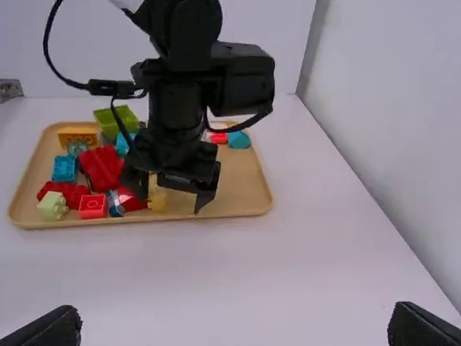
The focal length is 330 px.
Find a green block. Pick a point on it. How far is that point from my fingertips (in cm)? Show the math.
Where the fingertips would meet: at (237, 322), depth ≈ 9.5 cm
Green block: at (52, 207), depth ≈ 42.5 cm
Ahead = object depth - fingertip depth = 42.5 - 9.5 = 33.0 cm
Right of the fingertips ≈ -24.0 cm
Down from the fingertips ≈ -2.9 cm
Total distance = √(ahead² + right² + down²) = √(33.0² + (-24.0)² + (-2.9)²) = 40.9 cm
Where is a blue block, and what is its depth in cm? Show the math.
Location: (65, 165)
Edge pixels: (53, 168), (76, 168)
Apparent size = 76 - 53 = 23 px
True size ≈ 3.5 cm
Depth = focal length × true size / apparent size = 330 × 3.5 / 23 = 50.2 cm
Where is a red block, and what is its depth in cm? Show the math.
Location: (93, 207)
Edge pixels: (80, 206), (106, 206)
Apparent size = 106 - 80 = 26 px
True size ≈ 3.7 cm
Depth = focal length × true size / apparent size = 330 × 3.7 / 26 = 47.0 cm
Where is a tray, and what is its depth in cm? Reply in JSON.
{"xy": [244, 192], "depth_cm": 53.0}
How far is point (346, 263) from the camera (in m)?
0.45
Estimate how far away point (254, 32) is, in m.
0.70
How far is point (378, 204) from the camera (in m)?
0.58
